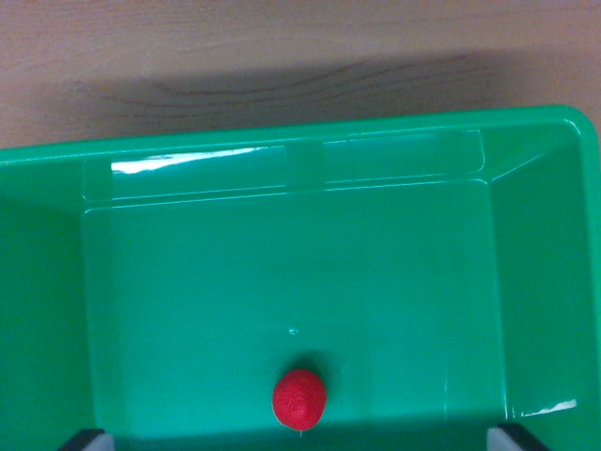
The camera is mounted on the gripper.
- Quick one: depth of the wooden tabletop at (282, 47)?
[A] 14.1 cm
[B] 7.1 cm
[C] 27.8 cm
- C
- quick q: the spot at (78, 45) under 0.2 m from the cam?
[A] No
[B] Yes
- A
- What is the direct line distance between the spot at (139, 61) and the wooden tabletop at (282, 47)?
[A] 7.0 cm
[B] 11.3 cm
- A
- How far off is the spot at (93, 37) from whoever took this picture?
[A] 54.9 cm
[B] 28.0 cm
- B
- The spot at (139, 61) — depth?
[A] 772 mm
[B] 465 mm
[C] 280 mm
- C
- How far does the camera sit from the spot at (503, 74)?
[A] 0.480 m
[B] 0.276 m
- B
